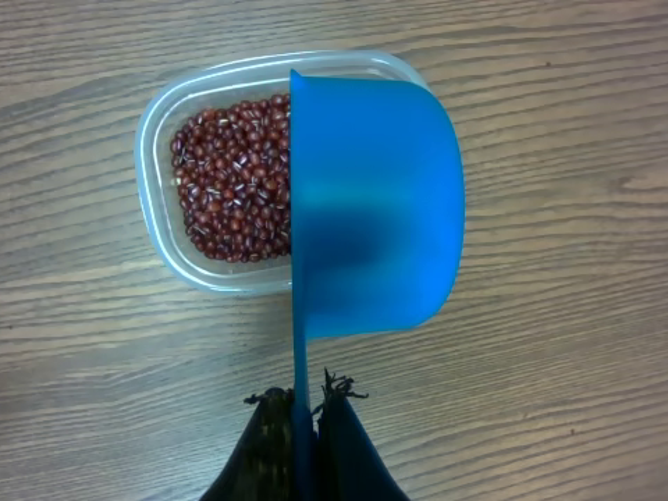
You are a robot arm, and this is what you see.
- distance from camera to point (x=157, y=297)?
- 29.9cm
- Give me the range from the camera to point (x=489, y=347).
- 34.2cm
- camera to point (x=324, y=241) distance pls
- 11.3cm
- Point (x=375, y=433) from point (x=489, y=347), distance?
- 10.7cm
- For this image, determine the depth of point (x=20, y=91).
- 27.2cm
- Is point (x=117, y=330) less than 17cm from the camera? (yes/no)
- No
